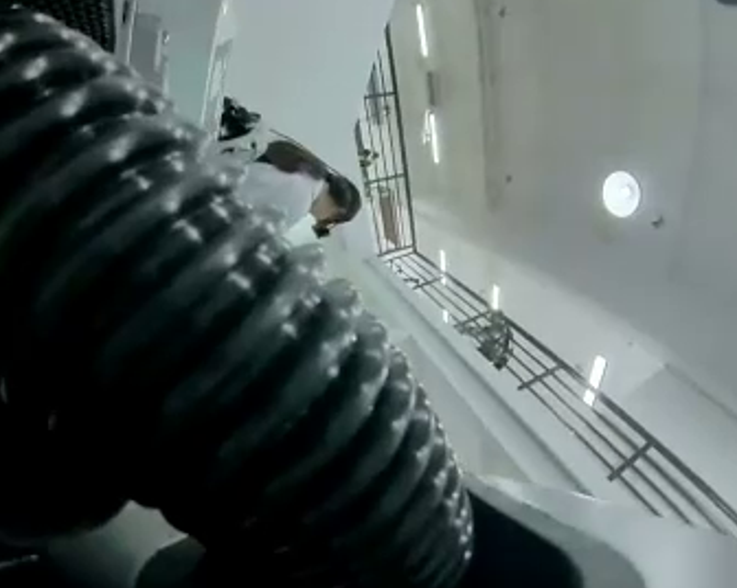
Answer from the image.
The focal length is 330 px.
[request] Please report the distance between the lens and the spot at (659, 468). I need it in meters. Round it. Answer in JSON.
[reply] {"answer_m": 2.1}
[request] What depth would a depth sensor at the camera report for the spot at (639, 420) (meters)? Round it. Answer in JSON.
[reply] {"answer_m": 2.6}
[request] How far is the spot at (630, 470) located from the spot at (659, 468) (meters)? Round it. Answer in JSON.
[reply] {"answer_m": 0.3}
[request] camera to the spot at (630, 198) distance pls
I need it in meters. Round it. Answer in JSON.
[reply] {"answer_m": 3.2}
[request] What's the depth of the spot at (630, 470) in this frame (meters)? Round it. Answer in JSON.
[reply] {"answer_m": 2.2}
